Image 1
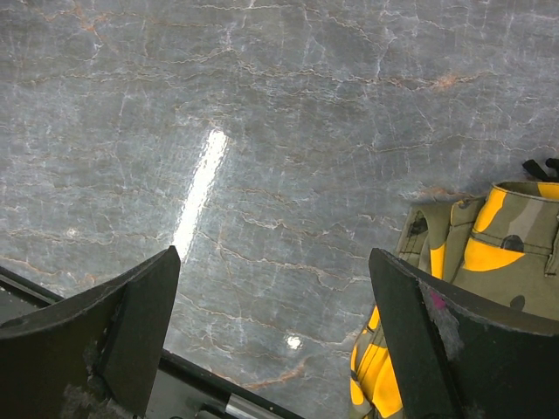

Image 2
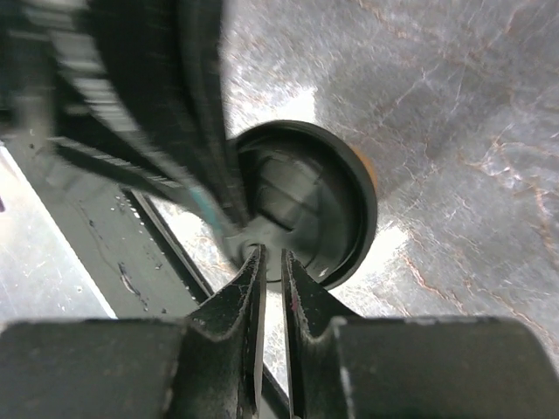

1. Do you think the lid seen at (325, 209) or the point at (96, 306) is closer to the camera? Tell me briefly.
It looks like the lid seen at (325, 209) is nearer.
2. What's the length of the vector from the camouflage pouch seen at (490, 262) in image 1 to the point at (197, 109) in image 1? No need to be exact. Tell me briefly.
I get 301 mm.
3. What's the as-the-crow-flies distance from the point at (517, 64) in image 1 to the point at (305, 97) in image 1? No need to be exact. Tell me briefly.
approx 188 mm
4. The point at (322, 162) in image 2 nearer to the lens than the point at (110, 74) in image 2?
no
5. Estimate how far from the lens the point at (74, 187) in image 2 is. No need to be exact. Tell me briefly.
Around 373 mm.
